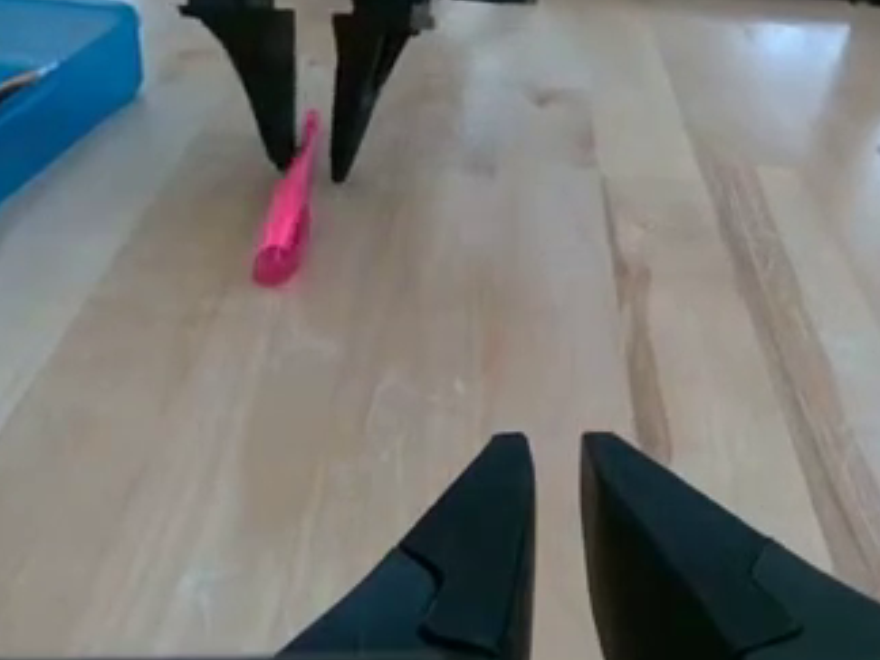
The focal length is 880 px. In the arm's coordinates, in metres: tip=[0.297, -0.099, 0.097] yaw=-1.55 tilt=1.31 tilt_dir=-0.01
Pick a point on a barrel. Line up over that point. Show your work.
Barrel: pixel (302, 158)
Going straight down, the gripper lands: below the picture
Gap right in the picture ≈ -0.072 m
Gap up in the picture ≈ 0.264 m
Picture right, in the arm's axes = (cos(yaw), sin(yaw)) = (cos(-1.55), sin(-1.55)) = (0.021, -1.000)
Picture up, in the arm's axes = (-sin(yaw), cos(yaw)) = (1.000, 0.021)
Move = gap right × picture right + gap up × picture up = -0.072 × (0.021, -1.000) + 0.264 × (1.000, 0.021) = (0.262, 0.078) m
Target = tip + move = (0.297, -0.099) + (0.262, 0.078) = (0.559, -0.021) m
Distance to move = √(0.262² + 0.078²) = 0.273 m
Lined up to begin with (within 0.02 m)? 0.273 ≥ 0.02, so no
